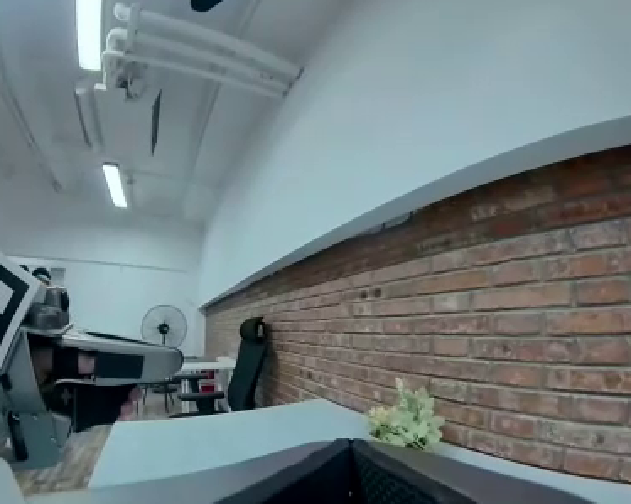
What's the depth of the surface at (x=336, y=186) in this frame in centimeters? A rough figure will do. The distance from the camera to the surface at (x=336, y=186) comes out to 96 cm.
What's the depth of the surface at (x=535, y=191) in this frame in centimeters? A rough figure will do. The distance from the camera to the surface at (x=535, y=191) comes out to 47 cm.
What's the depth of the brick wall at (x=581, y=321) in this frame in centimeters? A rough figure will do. The distance from the camera to the brick wall at (x=581, y=321) comes out to 32 cm.
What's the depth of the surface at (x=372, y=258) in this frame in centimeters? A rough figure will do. The distance from the camera to the surface at (x=372, y=258) comes out to 91 cm.
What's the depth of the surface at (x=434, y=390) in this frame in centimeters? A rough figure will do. The distance from the camera to the surface at (x=434, y=390) comes out to 56 cm.
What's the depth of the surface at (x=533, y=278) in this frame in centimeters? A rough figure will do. The distance from the camera to the surface at (x=533, y=278) comes out to 43 cm.
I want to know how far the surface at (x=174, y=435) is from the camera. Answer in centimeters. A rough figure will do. The camera depth at the surface at (x=174, y=435) is 56 cm.
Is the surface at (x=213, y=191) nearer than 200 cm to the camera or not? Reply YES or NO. NO.
